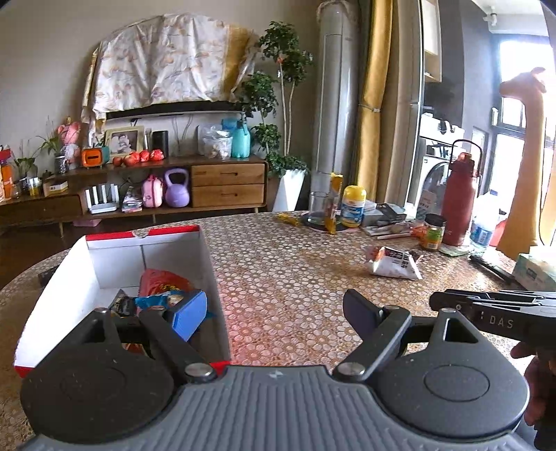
What's the camera depth reading for the box located at (x=115, y=264), in m? If something is missing from the image, reply absent.
Answer: I'd say 0.37 metres.
